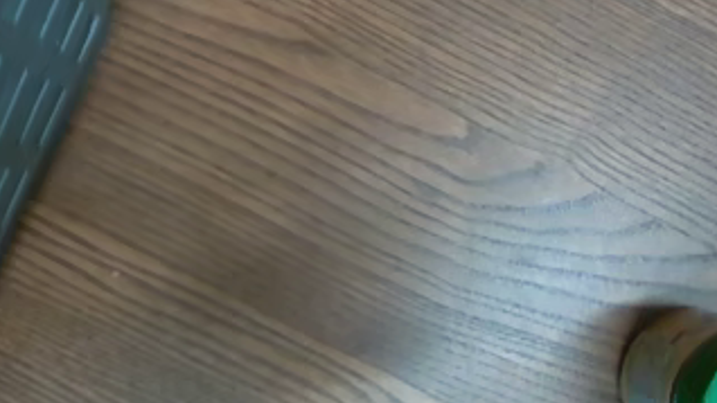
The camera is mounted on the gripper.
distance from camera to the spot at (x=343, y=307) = 0.341 m
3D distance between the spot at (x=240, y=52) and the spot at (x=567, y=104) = 0.153 m
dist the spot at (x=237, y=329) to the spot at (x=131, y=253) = 0.061 m
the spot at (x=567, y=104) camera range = 0.344 m
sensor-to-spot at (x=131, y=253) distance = 0.342 m
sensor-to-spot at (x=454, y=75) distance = 0.345 m
